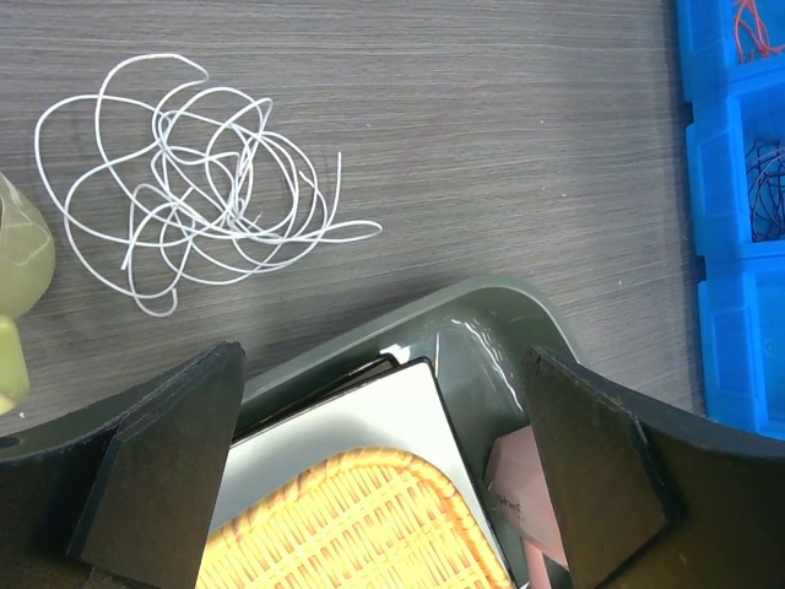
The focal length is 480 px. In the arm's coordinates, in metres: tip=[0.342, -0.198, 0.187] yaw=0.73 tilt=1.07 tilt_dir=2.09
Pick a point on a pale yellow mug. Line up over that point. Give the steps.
Pale yellow mug: at (26, 238)
Spot straight below the gripper: (311, 361)
Offset right in the image ≈ -0.125 m
Offset up in the image ≈ 0.050 m
Image right, in the arm's axes = (cos(yaw), sin(yaw)) = (cos(0.73), sin(0.73)) = (0.745, 0.667)
Image up, in the arm's axes = (-sin(yaw), cos(yaw)) = (-0.667, 0.745)
Move = offset right × image right + offset up × image up = -0.125 × (0.745, 0.667) + 0.050 × (-0.667, 0.745) = (-0.126, -0.046) m
Target = tip + move = (0.342, -0.198) + (-0.126, -0.046) = (0.216, -0.244) m
Distance to move = √((-0.126)² + (-0.046)²) = 0.134 m
Lined up to begin with (within 0.02 m)? 0.134 ≥ 0.02, so no
